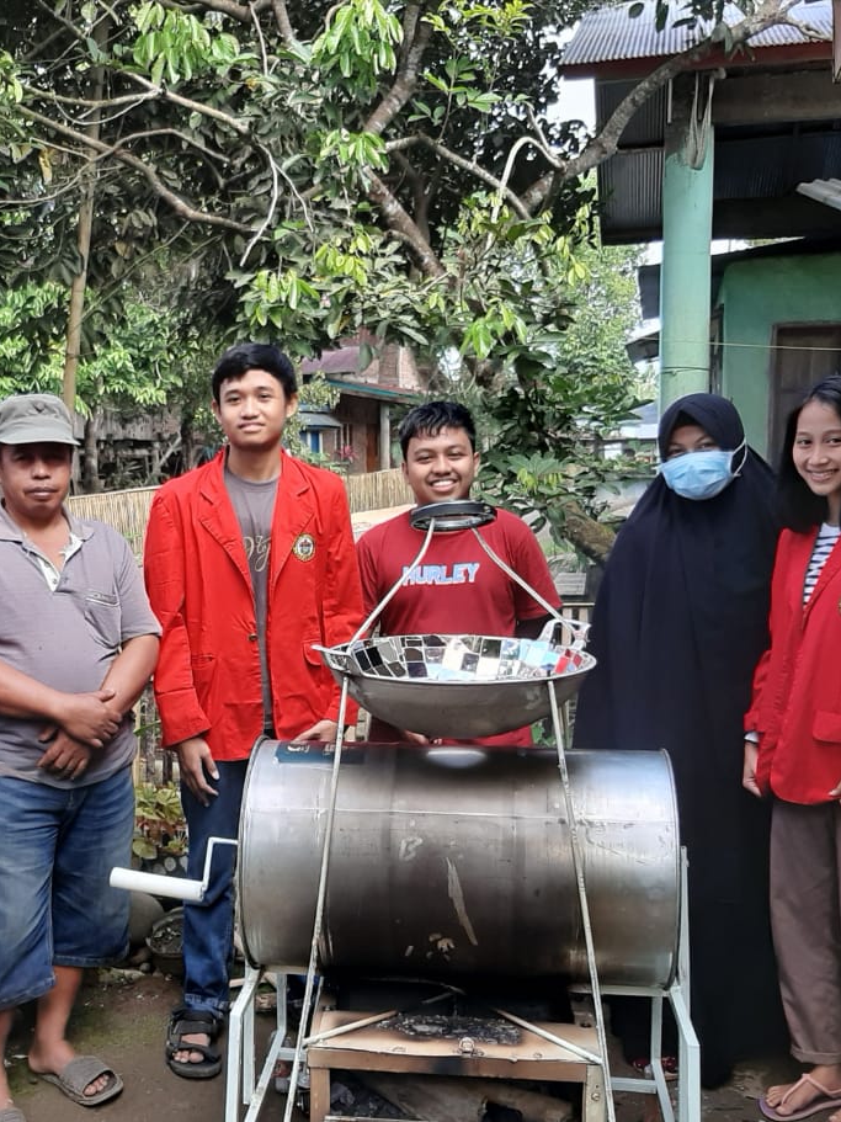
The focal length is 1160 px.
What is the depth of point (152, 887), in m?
2.875
